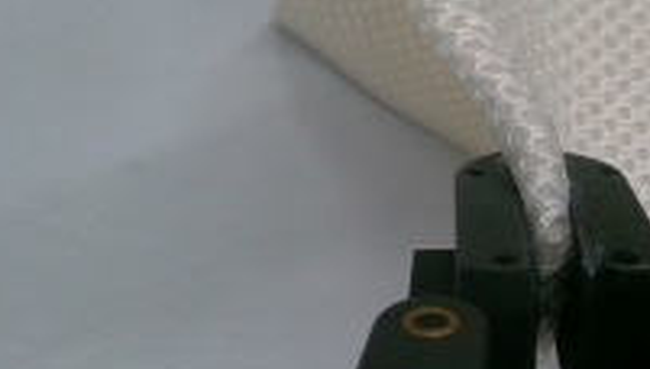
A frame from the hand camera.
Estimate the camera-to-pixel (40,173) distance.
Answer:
Approx. 183 mm.
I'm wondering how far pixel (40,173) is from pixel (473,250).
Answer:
Approx. 131 mm.
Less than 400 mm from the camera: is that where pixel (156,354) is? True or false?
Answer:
True.
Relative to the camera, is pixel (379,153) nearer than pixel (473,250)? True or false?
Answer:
False.
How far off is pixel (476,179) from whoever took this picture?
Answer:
Approx. 106 mm.
